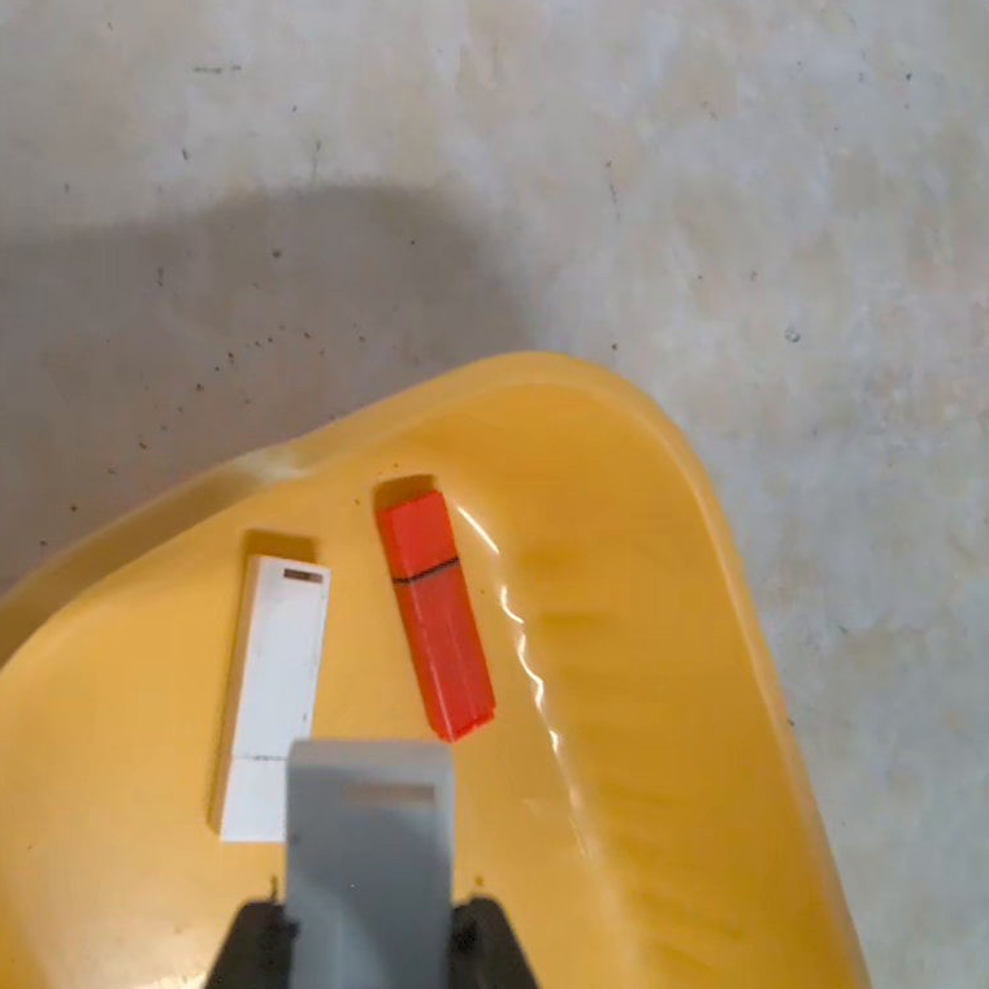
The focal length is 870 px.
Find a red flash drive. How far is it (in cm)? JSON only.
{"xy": [443, 641], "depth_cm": 21.3}
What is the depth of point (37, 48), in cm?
18.5
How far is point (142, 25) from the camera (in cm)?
19.6
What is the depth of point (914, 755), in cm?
32.4
